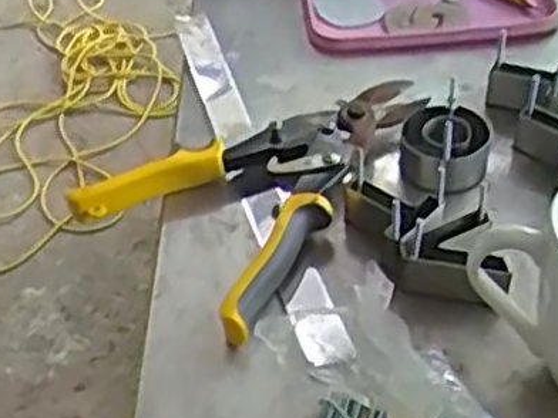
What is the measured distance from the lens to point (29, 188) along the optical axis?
1.804 metres

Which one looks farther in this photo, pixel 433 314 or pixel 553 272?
pixel 433 314

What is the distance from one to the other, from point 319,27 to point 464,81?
0.149m

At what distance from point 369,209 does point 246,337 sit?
0.117m

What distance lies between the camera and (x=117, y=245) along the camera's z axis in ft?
5.483

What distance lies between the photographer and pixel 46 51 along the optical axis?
210.1 centimetres

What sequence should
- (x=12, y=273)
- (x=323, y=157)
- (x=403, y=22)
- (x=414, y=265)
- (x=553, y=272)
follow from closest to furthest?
(x=553, y=272)
(x=414, y=265)
(x=323, y=157)
(x=403, y=22)
(x=12, y=273)

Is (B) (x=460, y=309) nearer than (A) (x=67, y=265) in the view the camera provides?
Yes

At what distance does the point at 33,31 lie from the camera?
83.26 inches

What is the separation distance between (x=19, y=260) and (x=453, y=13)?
1.066 m

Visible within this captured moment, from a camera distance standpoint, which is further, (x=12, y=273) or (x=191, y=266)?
(x=12, y=273)

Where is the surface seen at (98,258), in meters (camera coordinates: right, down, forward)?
(-0.312, 0.085, 1.638)

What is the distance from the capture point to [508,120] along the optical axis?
634 mm

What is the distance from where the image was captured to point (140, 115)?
1.941m

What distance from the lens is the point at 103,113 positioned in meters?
1.951

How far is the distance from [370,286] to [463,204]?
0.582 feet

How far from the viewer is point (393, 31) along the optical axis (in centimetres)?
73.2

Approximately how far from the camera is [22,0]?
7.299 ft

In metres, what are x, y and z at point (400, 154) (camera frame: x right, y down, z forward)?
(0.078, -0.035, 0.620)

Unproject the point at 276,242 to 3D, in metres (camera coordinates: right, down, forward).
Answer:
(-0.001, 0.019, 0.543)

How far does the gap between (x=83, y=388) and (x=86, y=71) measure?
2.744ft

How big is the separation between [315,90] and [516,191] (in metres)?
0.158

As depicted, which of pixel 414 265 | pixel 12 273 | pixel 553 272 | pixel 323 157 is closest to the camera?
pixel 553 272
